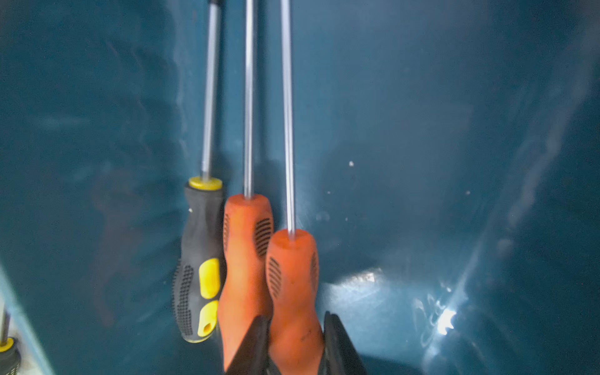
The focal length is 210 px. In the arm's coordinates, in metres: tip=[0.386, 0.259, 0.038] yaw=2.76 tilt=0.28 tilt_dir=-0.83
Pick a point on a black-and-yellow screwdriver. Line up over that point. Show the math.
Black-and-yellow screwdriver: pixel (198, 279)
Going straight down, the gripper lands at: (307, 283)
Gap right in the image ~ -0.048 m
Gap up in the image ~ 0.012 m
Image right, in the arm's axes = (cos(yaw), sin(yaw)) = (cos(2.76), sin(2.76)) = (-0.928, 0.372)
Image up, in the arm's axes = (-sin(yaw), cos(yaw)) = (-0.372, -0.928)
Move = gap right * image right + gap up * image up = -0.048 * (-0.928, 0.372) + 0.012 * (-0.372, -0.928) = (0.040, -0.029) m
Goal = tip + move = (0.386, 0.259) + (0.040, -0.029) = (0.426, 0.230) m
Distance to move = sqrt(0.040**2 + (-0.029)**2) = 0.049 m
Already lined up (within 0.02 m)? 0.049 >= 0.02, so no
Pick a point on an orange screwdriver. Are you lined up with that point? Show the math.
Orange screwdriver: pixel (297, 347)
Going straight down, the gripper lands at: (307, 283)
Gap right in the image ~ 0.005 m, after correcting for the viewing angle (in raw pixels, the point is left of the landing spot)
Gap up in the image ~ 0.012 m, after correcting for the viewing angle (in raw pixels, the point is below the landing spot)
Image right, in the arm's axes = (cos(yaw), sin(yaw)) = (cos(2.76), sin(2.76)) = (-0.928, 0.372)
Image up, in the arm's axes = (-sin(yaw), cos(yaw)) = (-0.372, -0.928)
Move = gap right * image right + gap up * image up = 0.005 * (-0.928, 0.372) + 0.012 * (-0.372, -0.928) = (-0.009, -0.009) m
Goal = tip + move = (0.386, 0.259) + (-0.009, -0.009) = (0.377, 0.250) m
Distance to move = sqrt((-0.009)**2 + (-0.009)**2) = 0.013 m
Lined up (within 0.02 m)? 0.013 < 0.02, so yes
